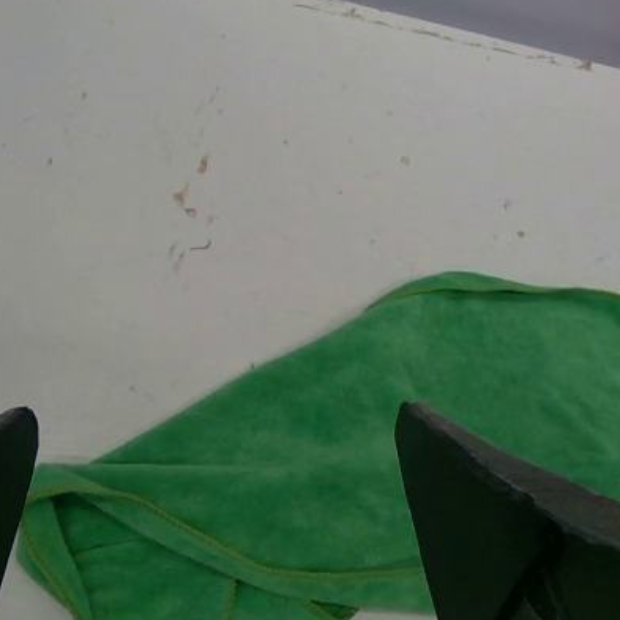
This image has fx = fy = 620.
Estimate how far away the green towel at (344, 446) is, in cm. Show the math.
True size ≈ 16.6 cm
Endpoints: (302, 350), (417, 609)
Size in the image = √((417 − 302)² + (609 − 350)²) = 283 px
Depth = focal length × true size ÷ size in the image = 620 × 16.6 ÷ 283 = 36.4 cm
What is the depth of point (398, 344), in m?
0.409
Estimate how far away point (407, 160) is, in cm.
49.0
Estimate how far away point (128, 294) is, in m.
0.400
